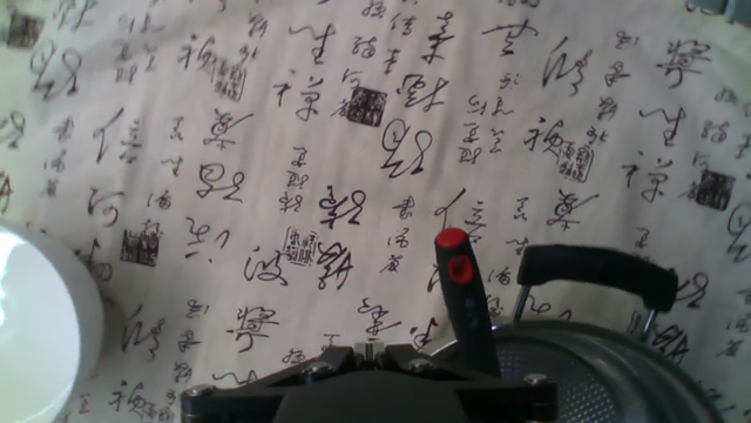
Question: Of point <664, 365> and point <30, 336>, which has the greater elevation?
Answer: point <664, 365>

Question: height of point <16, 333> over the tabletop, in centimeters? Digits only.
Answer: 1.9

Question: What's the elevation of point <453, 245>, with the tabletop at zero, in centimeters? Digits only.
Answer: 15.6

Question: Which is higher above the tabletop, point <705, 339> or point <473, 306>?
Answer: point <473, 306>

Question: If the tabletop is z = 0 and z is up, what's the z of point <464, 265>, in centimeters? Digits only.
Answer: 15.1

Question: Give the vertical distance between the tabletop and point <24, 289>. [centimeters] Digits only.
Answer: 1.8

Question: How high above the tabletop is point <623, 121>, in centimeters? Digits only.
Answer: 0.0

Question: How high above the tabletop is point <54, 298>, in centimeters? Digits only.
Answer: 1.8

